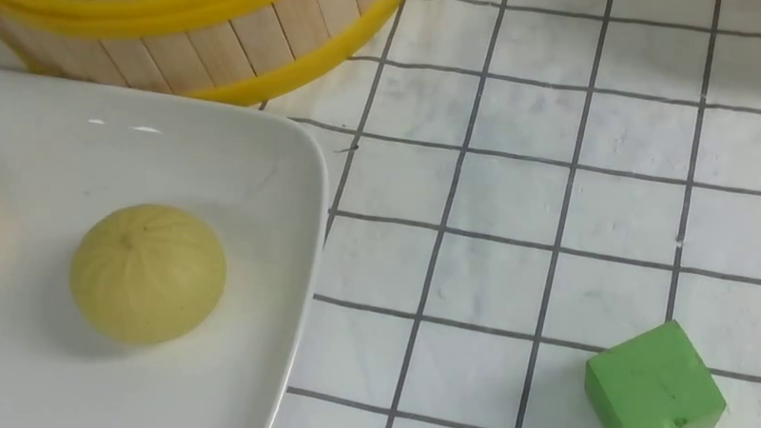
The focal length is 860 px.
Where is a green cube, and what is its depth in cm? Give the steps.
Pixel: (651, 386)
Opposite edges: (600, 419), (705, 366)
Size in the image = √((705 − 600)² + (419 − 366)²) = 118 px
True size ≈ 4.0 cm
Depth = focal length × true size / size in the image = 860 × 4.0 / 118 = 29.2 cm
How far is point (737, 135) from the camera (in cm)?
36.6
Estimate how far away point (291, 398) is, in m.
0.334
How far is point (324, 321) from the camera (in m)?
0.347
